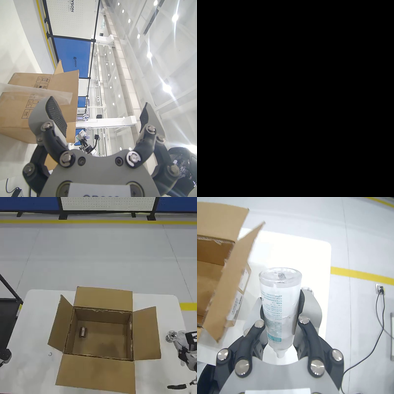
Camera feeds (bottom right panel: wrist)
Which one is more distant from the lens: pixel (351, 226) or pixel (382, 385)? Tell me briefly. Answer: That would be pixel (351, 226).
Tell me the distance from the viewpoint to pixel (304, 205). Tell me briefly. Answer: About 1.435m.
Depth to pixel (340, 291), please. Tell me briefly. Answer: Close to 1.105m.
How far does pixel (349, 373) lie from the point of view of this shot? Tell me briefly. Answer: Maybe 0.881m.
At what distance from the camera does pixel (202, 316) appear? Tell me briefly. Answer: About 0.321m from the camera.
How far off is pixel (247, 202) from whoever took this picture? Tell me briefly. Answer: Its depth is about 1.293m.
